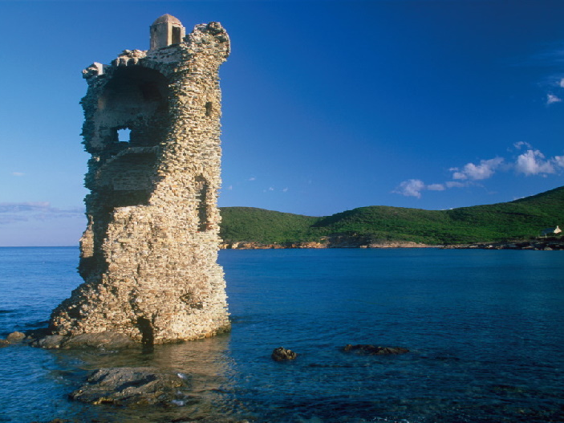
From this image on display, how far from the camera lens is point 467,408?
1039 cm

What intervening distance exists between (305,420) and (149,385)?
3.69 meters

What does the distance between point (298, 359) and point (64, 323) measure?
24.9 feet

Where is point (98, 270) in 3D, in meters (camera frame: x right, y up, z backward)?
(-6.46, -2.06, -16.28)

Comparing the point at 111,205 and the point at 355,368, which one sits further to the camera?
the point at 111,205

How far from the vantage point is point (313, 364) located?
45.7 ft

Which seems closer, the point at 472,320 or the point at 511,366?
the point at 511,366

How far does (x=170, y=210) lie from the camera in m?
15.8

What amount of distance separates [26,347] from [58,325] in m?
1.19

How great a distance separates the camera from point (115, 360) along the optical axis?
13.3 m

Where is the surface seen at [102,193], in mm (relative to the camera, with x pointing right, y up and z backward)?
(-7344, 754, -18930)

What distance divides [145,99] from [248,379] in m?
13.3

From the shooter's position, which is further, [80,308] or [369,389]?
[80,308]

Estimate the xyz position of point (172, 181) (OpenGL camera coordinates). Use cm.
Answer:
(-379, 103, -1616)

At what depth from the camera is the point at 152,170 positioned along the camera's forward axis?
672 inches

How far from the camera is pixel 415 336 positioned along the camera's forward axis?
18.0 metres

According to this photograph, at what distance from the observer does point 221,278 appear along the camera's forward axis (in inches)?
682

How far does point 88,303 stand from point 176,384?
5.16m

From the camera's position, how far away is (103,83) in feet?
61.8

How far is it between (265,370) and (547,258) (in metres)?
72.5

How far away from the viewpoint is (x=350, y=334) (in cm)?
1859

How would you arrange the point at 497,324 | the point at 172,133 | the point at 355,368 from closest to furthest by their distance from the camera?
the point at 355,368
the point at 172,133
the point at 497,324

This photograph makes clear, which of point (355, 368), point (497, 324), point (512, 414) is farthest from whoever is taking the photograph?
point (497, 324)
